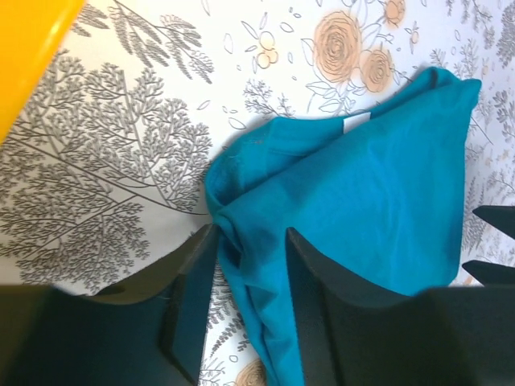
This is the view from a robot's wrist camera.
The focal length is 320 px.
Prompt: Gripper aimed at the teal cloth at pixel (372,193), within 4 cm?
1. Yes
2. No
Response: 2

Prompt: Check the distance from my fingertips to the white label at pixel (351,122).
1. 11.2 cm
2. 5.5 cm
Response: 1

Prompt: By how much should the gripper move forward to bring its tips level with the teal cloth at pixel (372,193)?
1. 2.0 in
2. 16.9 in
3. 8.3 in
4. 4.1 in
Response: 1

